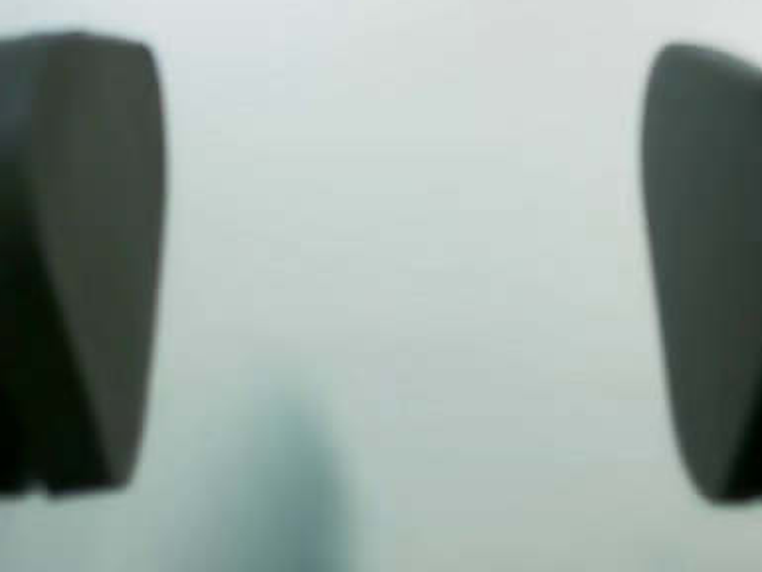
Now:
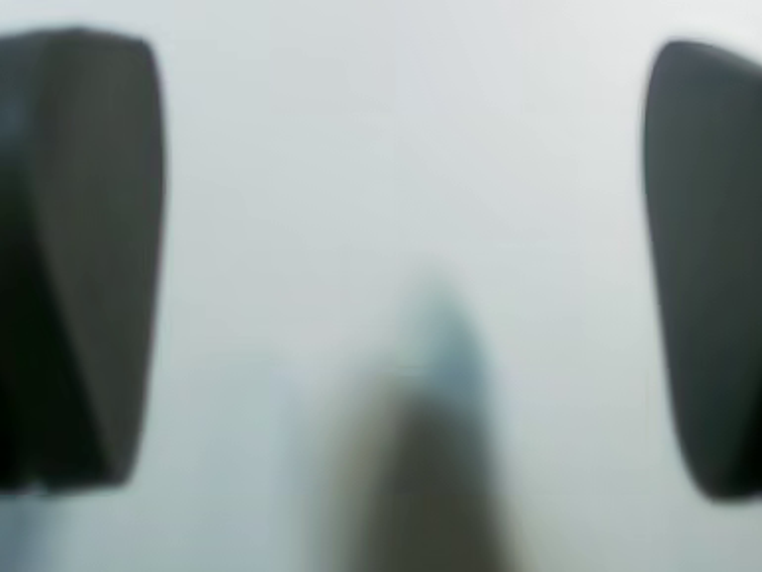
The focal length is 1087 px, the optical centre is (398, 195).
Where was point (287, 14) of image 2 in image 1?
out of view
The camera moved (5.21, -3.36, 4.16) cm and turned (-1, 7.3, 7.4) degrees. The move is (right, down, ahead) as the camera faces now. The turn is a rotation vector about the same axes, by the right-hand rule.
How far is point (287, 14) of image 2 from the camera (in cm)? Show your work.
Match in image 1: out of view, so can't triangulate
Estimated depth: about 16.2 cm
